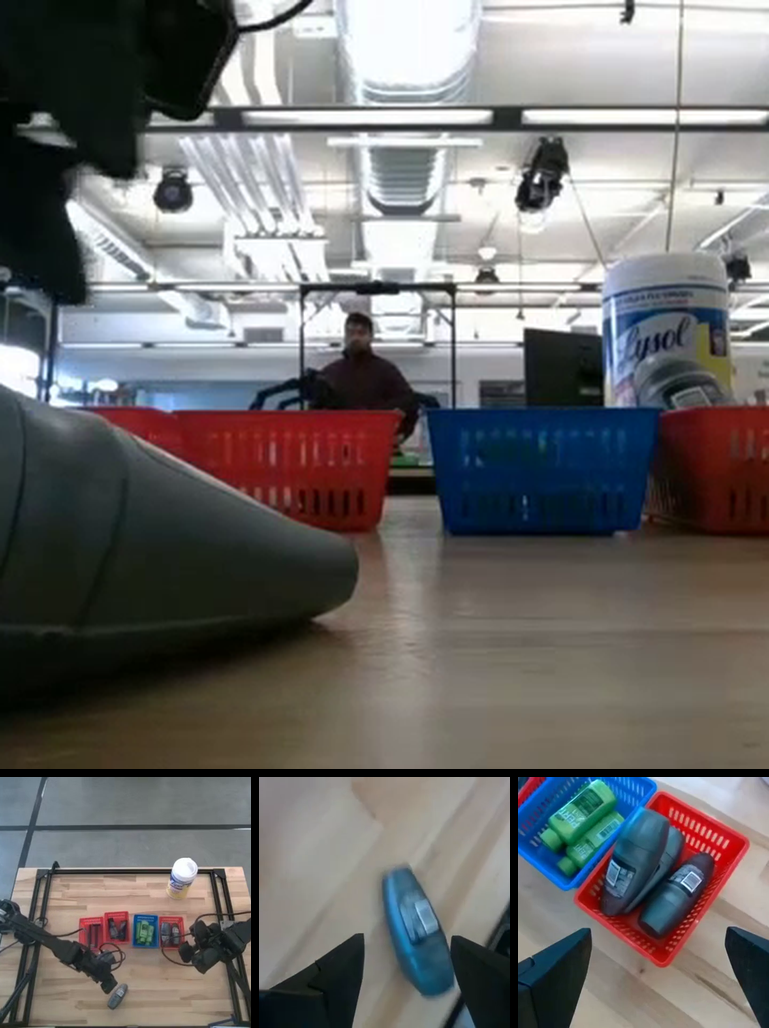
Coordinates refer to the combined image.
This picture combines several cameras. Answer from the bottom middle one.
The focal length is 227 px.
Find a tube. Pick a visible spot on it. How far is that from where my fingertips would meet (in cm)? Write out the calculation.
Where the fingertips would meet: pixel (408, 944), depth ≈ 11.0 cm
Tube: pixel (417, 934), depth ≈ 17.4 cm
Ahead = object depth - fingertip depth = 17.4 - 11.0 = 6.4 cm
Right of the fingertips ≈ 1.3 cm
Down from the fingertips ≈ 0.4 cm
Straight-line distance = √(ahead² + right² + down²) = √(6.4² + 1.3² + 0.4²) = 6.5 cm
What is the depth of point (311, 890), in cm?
16.8
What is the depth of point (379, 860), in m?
0.19
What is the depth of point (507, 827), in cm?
27.2
